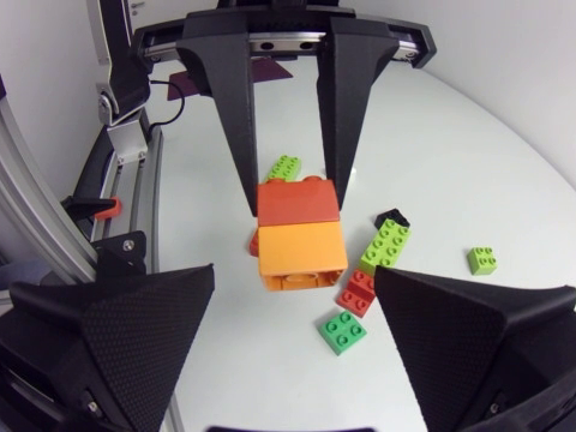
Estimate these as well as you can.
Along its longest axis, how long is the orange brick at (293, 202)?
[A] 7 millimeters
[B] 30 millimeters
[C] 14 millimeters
[B]
